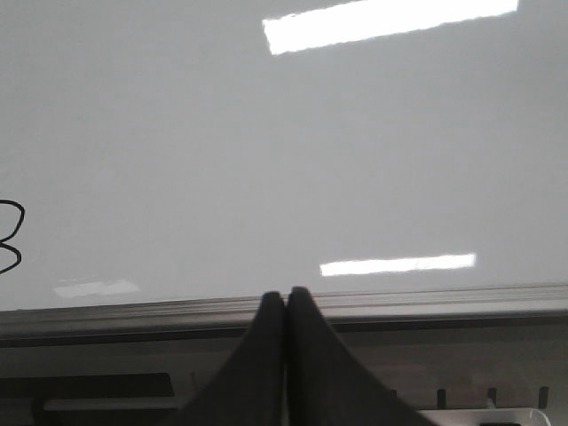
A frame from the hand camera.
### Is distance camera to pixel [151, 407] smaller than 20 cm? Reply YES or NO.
NO.

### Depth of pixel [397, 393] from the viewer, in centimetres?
Estimated at 37.1 cm.

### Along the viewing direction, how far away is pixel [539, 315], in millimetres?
Its depth is about 282 mm.

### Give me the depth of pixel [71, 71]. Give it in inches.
Depth: 14.8 in.

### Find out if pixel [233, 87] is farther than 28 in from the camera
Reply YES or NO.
NO.

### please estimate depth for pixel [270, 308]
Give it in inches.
It's about 4.0 in away.

